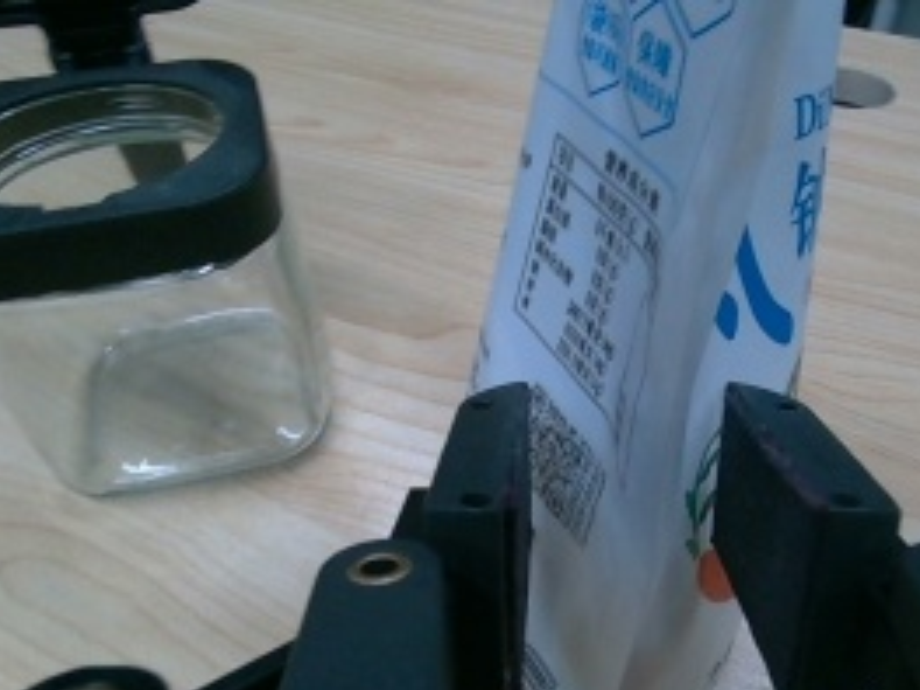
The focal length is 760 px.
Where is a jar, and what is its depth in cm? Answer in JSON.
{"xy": [82, 222], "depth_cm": 14.0}
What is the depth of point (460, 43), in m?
0.411
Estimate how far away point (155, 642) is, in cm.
17.0
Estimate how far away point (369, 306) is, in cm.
25.3
